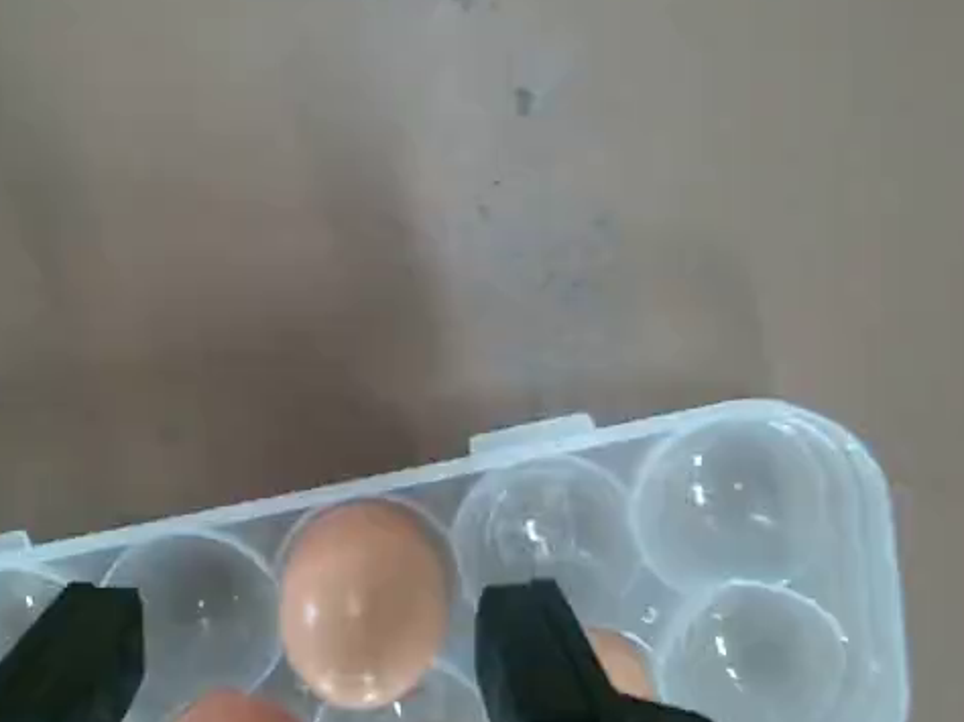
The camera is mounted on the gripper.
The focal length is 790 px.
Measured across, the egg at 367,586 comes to 1.6 in.
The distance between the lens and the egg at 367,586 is 7.3 in.
